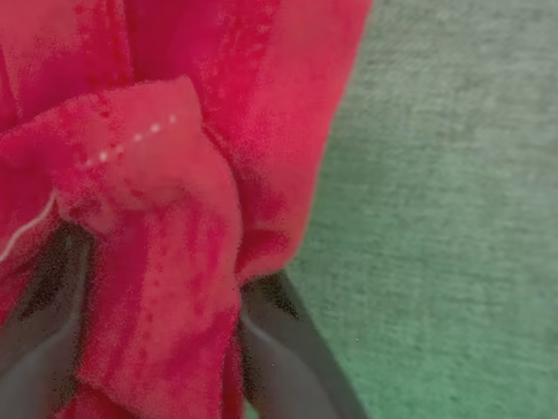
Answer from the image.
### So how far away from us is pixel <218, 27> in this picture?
Approximately 3.1 in.

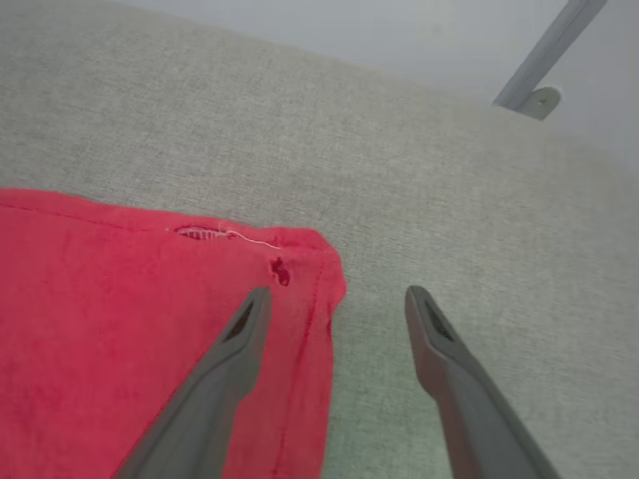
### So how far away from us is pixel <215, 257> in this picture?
Approximately 6.4 in.

